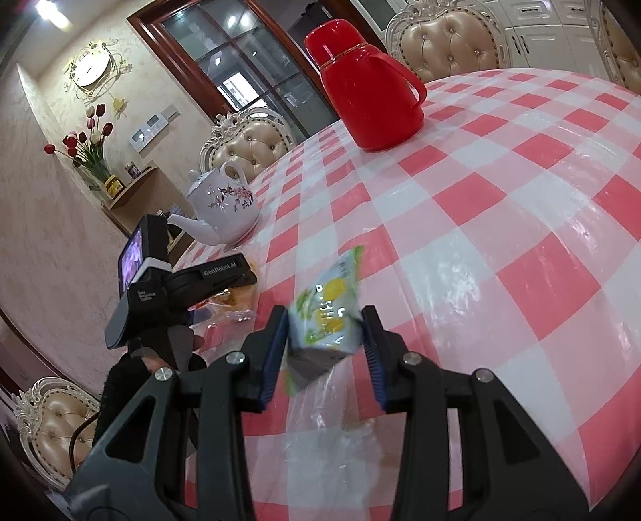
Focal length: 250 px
The estimated depth of the point at (410, 285) from the camera is 17 centimetres.
Seen from the camera, the point at (448, 220) lies at a depth of 18 centimetres.
From the viewpoint of this photo, the point at (341, 132) is 59 centimetres away.
By my estimate, the point at (211, 336) is 28 centimetres from the camera.
Taking depth into account, the point at (341, 132) and the point at (436, 281) are 55 centimetres apart.
